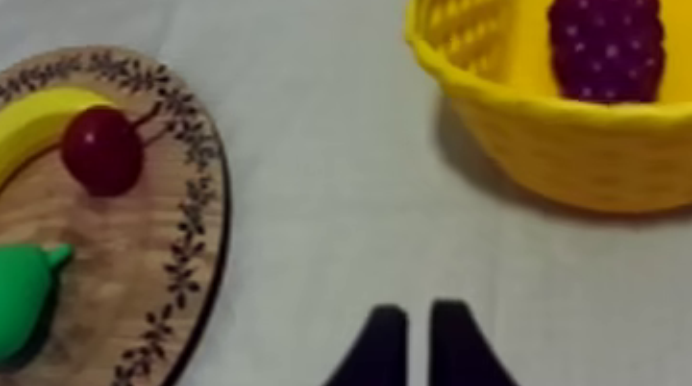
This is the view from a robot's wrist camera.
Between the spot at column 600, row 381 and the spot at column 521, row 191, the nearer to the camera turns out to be the spot at column 600, row 381.
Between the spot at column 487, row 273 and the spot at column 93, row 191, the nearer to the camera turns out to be the spot at column 487, row 273.
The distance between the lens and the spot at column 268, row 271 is 38.3 cm.
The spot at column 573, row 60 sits 36.3 cm from the camera.
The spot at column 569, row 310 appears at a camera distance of 33.3 cm.
